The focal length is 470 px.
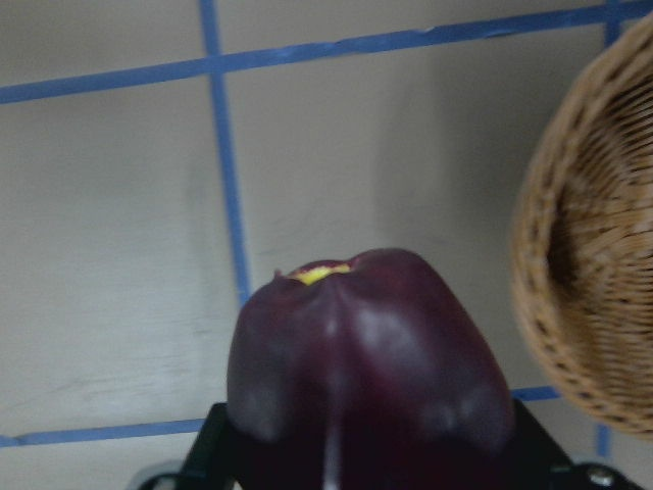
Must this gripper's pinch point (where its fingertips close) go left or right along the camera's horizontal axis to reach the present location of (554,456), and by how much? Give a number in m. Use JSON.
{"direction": "right", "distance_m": 0.042}

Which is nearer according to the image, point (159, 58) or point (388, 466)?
point (388, 466)

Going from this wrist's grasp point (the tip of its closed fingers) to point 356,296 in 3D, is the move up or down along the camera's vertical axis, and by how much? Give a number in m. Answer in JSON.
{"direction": "up", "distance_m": 0.042}

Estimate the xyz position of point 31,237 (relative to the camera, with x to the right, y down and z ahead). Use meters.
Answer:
(-0.195, -0.005, 0.310)

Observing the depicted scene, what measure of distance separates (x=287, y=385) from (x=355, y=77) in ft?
0.672

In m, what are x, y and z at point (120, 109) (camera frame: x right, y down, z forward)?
(-0.127, -0.083, 0.291)

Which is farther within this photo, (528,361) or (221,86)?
(528,361)

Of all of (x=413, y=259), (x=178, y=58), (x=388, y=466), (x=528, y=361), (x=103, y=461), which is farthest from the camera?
(x=103, y=461)

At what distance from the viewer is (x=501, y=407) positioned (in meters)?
0.139

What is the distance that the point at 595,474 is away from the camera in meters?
0.103

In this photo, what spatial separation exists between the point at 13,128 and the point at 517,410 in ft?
1.054

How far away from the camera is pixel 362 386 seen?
13.0 centimetres

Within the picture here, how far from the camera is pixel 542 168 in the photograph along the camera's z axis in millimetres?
222

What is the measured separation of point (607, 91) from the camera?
21.3 centimetres

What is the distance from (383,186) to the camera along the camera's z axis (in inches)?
11.64

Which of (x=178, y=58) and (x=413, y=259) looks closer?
(x=413, y=259)

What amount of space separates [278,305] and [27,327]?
26.2 cm

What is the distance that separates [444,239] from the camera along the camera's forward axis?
30.2cm

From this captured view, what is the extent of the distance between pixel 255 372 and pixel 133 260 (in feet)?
0.665

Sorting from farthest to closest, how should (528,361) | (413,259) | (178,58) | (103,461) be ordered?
(103,461) → (528,361) → (178,58) → (413,259)

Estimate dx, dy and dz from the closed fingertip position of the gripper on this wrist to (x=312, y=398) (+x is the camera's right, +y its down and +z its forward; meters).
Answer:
(-0.016, -0.015, -0.028)

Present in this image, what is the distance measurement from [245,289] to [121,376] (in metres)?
0.109

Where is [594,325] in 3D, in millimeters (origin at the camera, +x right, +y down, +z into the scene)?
(165, 50, 295)

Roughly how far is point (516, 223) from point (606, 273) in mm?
101

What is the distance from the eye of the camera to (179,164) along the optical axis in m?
0.297

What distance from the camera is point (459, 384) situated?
0.438 ft

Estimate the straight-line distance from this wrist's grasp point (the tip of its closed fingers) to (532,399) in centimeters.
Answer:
21.3
